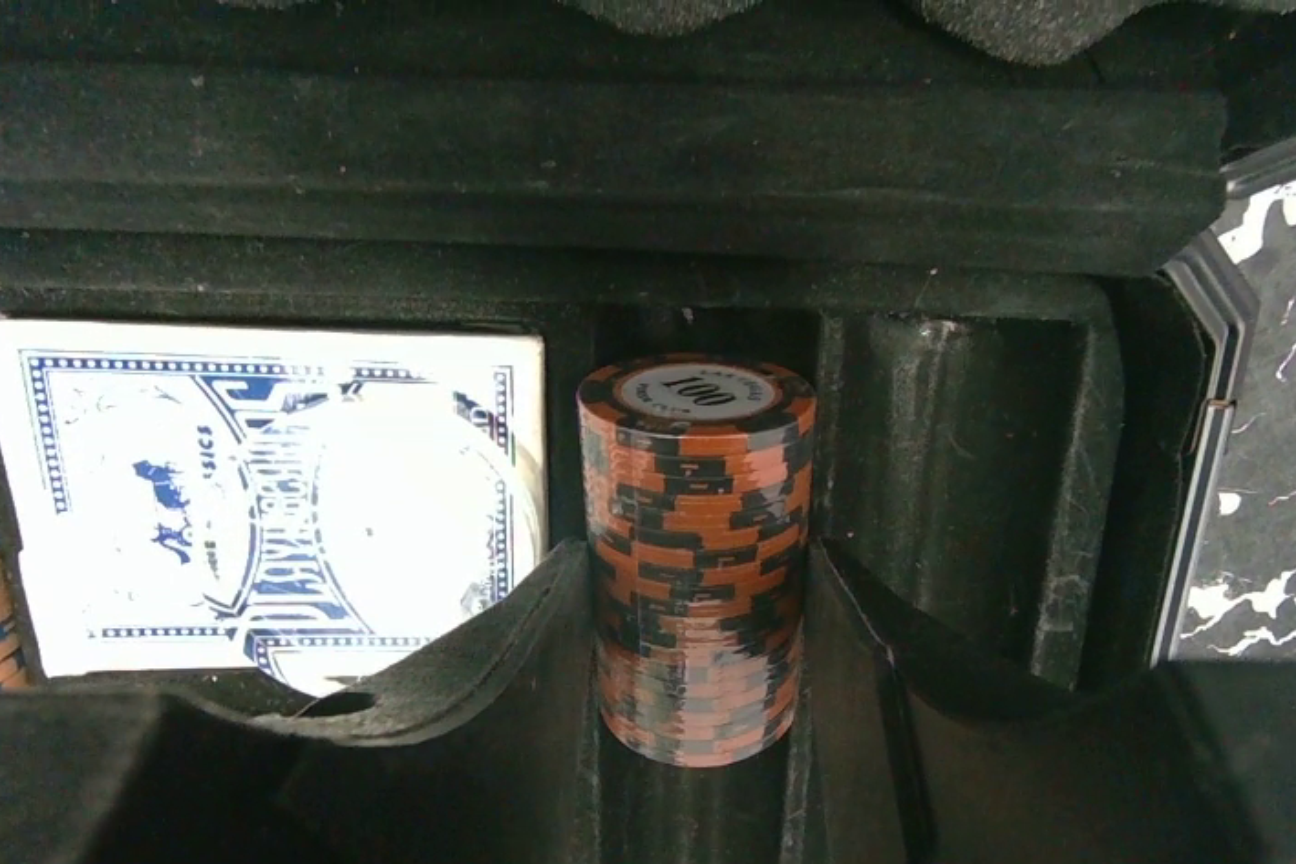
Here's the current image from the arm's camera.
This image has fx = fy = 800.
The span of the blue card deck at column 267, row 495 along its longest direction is 9.2 centimeters.
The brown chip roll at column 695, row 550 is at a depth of 12.2 centimeters.
